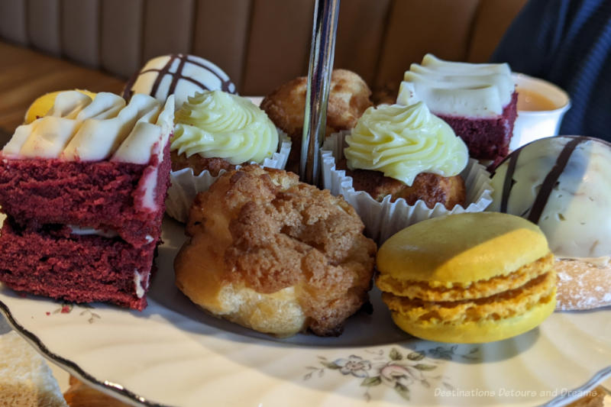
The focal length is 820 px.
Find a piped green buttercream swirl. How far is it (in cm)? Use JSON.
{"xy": [405, 143], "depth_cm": 24.3}
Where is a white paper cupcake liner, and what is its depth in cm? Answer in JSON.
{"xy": [397, 209], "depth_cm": 24.3}
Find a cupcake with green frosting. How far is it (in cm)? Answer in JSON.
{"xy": [402, 169], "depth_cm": 24.2}
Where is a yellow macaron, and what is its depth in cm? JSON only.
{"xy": [467, 278], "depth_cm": 19.4}
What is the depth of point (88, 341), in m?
0.195
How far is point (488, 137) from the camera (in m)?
0.273
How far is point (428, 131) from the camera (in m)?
0.245
